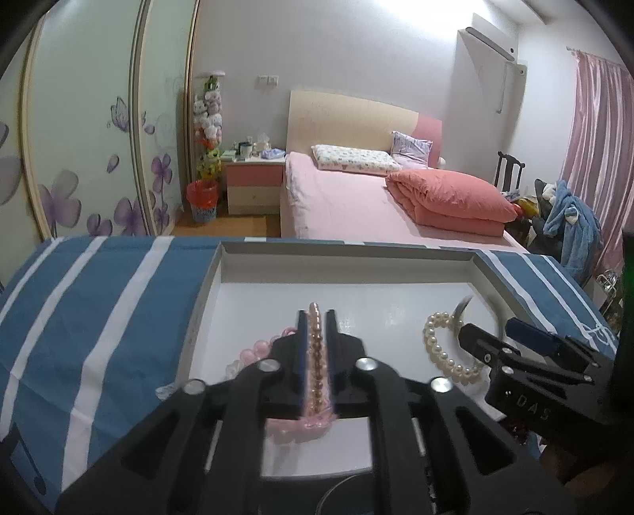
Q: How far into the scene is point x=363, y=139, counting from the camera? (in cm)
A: 189.7 cm
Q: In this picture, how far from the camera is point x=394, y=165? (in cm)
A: 166.3 cm
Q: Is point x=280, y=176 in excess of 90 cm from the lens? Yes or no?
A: yes
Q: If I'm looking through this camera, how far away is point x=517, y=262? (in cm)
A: 35.0 cm
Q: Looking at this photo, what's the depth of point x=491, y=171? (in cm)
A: 228.0 cm
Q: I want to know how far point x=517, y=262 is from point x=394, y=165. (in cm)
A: 150.1 cm
